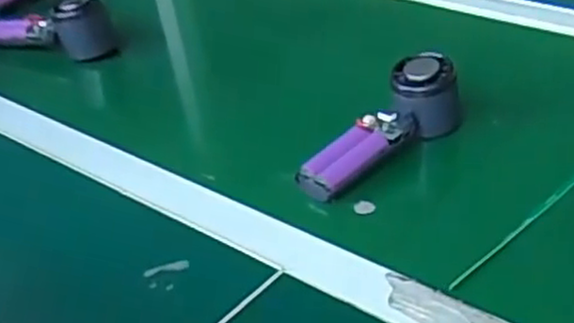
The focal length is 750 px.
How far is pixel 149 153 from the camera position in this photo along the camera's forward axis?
131.7cm

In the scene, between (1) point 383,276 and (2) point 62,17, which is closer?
(1) point 383,276

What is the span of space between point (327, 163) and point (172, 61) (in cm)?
72.4

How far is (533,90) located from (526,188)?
0.334 feet

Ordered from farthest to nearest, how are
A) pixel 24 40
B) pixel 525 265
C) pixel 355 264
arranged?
pixel 24 40 > pixel 525 265 > pixel 355 264

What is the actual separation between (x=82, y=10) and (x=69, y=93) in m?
0.112

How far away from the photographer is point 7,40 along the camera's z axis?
866 millimetres

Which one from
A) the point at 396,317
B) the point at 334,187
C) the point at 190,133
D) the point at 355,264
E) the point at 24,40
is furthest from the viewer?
the point at 190,133

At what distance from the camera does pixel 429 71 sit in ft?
1.991

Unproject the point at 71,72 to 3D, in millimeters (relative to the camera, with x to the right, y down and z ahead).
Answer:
(-237, -97, 880)

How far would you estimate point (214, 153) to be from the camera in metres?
1.273

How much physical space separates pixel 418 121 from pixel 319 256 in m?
0.166

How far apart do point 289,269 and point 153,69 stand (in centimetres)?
82.6

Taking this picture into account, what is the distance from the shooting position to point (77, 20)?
0.815 meters

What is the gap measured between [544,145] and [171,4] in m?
0.669

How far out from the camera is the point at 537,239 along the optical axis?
0.757 metres

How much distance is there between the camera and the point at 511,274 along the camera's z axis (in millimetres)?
773

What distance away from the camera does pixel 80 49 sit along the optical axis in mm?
835

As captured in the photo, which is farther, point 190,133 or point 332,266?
point 190,133

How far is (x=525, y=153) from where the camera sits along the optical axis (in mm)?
759

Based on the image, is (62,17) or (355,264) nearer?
(355,264)

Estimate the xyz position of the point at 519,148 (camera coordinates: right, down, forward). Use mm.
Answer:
(244, -14, 763)

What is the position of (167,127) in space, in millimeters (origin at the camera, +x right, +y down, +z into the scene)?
(-198, -56, 1305)
